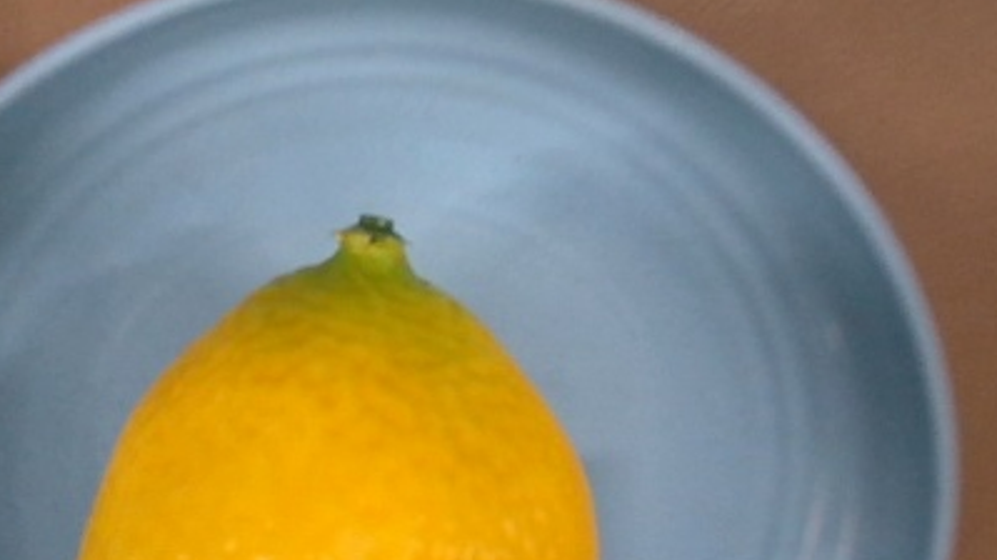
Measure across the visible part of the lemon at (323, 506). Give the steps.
Actual size ~ 5.2 cm
Opposite edges: (96, 506), (590, 506)
Size in pixels = 590 - 96 = 494 px
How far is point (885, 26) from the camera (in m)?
0.17
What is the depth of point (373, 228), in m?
0.12
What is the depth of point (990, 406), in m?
0.19
